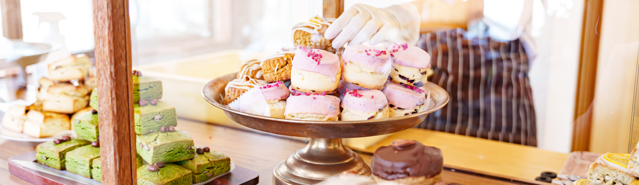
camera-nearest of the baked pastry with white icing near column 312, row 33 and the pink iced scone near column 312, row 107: The pink iced scone
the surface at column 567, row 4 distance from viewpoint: 27.9 inches
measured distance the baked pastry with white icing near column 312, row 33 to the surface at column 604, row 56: 14.7 inches
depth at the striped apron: 51.0 inches
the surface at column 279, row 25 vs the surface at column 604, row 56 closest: The surface at column 604, row 56
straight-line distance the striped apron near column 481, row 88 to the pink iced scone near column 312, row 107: 33.0 inches
